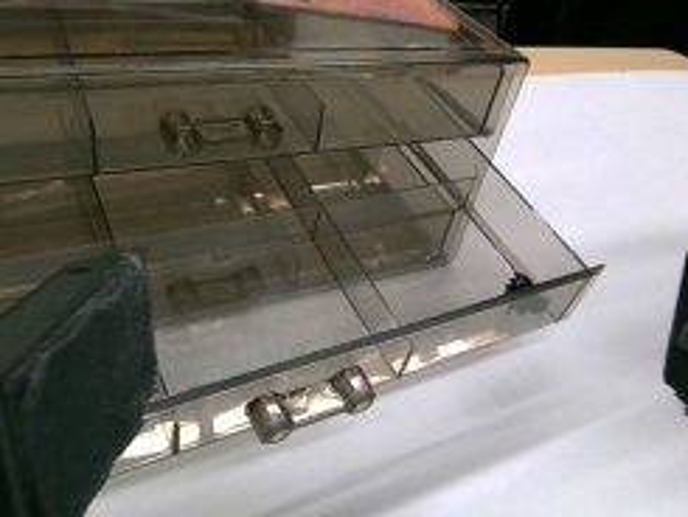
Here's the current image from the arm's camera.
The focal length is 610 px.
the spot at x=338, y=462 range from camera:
8.0 in
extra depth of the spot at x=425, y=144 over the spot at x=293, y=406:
2.7 in
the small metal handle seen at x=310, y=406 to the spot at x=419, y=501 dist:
2.4 in
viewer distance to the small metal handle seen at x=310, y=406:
6.5 in
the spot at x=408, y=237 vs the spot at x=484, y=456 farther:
the spot at x=408, y=237
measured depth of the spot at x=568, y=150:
15.7 in
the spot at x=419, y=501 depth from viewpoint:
7.8 in
